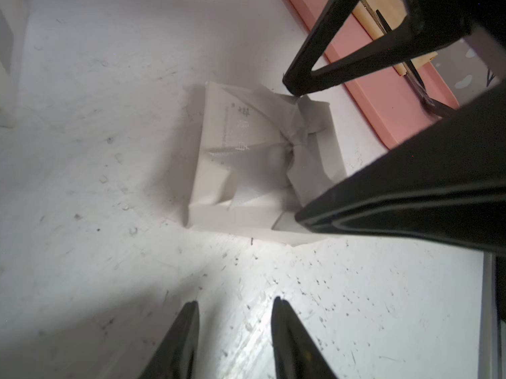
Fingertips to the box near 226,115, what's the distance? 8.2 centimeters.
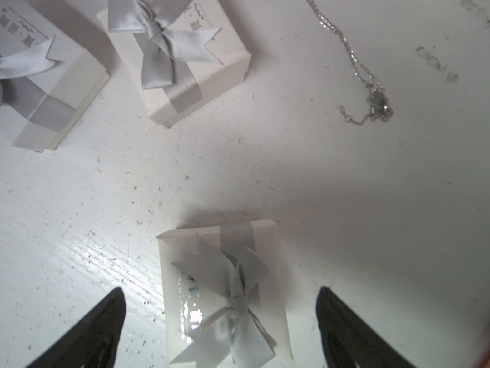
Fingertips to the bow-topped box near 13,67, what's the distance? 17.5 centimeters.
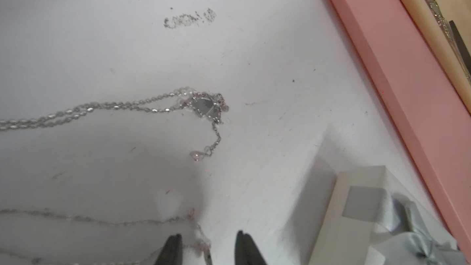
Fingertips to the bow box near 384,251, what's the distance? 9.5 centimeters.
